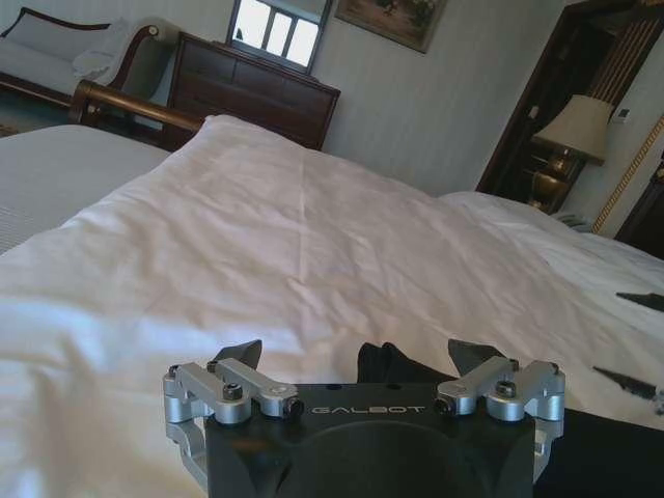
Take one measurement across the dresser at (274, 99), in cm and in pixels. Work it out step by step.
Actual size ≈ 113.3 cm
Edges: (174, 69), (331, 116)
Size in pixels = √((331 - 174)² + (116 - 69)²) = 164 px
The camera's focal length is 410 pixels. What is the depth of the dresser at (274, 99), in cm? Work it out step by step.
Distance from the camera = focal length × actual size / size in pixels = 410 × 113.3 / 164 = 283.2 cm
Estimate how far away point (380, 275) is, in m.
0.66
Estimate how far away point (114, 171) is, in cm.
114.6
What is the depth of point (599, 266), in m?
1.09
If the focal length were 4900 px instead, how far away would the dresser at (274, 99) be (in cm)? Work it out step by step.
Distance from the camera = focal length × actual size / size in pixels = 4900 × 113.3 / 164 = 3385.2 cm
